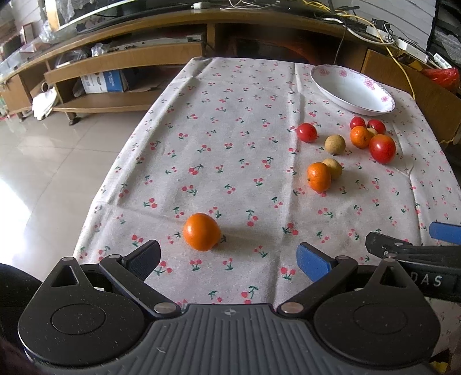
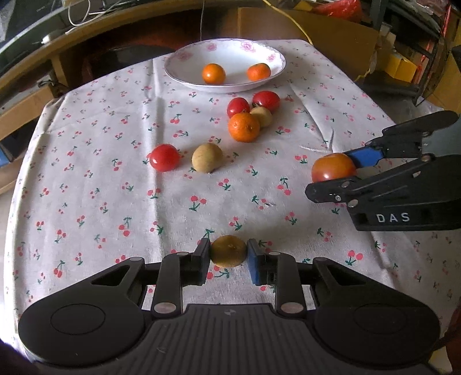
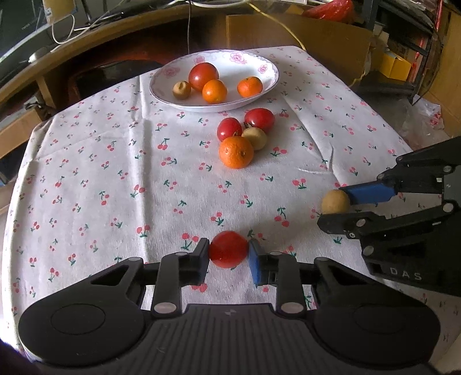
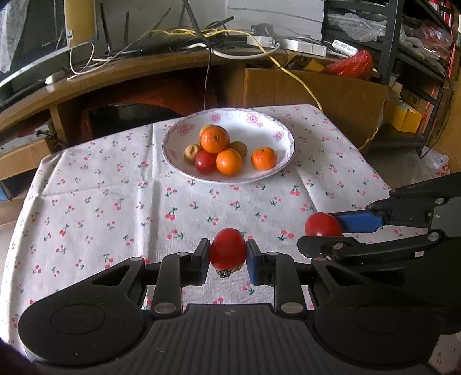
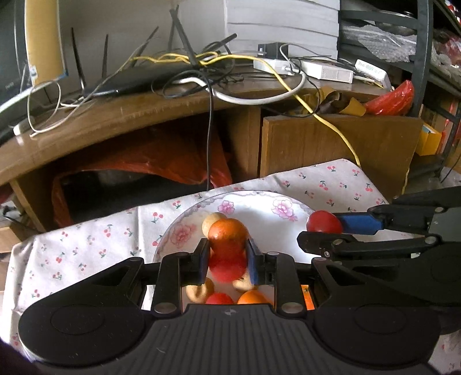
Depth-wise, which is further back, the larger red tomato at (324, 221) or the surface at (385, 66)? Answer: It's the surface at (385, 66).
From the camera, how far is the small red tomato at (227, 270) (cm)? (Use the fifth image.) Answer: It's 13.7 cm away.
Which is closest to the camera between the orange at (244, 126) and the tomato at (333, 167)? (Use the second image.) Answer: The tomato is the nearer one.
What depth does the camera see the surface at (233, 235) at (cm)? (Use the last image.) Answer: 13.9 cm, roughly.
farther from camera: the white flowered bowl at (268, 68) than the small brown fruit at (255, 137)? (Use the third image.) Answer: yes
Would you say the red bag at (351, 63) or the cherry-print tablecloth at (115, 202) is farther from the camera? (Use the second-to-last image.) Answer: Probably the red bag.
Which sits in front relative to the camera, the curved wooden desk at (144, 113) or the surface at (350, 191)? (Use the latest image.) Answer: The curved wooden desk at (144, 113).
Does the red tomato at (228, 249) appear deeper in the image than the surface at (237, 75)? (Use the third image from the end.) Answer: no
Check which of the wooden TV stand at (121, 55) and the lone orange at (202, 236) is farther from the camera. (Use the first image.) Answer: It's the wooden TV stand.
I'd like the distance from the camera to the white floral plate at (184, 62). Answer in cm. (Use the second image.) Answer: Estimated at 30.0 cm.
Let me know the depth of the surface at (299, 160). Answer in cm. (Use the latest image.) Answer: It's 31.3 cm away.
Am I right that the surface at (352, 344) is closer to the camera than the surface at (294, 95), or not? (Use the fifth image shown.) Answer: yes
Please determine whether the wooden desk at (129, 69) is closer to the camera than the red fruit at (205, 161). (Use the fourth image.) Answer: no
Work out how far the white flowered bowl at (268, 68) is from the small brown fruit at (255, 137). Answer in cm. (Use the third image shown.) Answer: Straight line: 15.1 cm.
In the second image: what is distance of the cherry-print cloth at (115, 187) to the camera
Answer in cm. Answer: 19.8 cm or so.
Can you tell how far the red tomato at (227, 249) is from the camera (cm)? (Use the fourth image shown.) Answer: The depth is 13.5 cm.
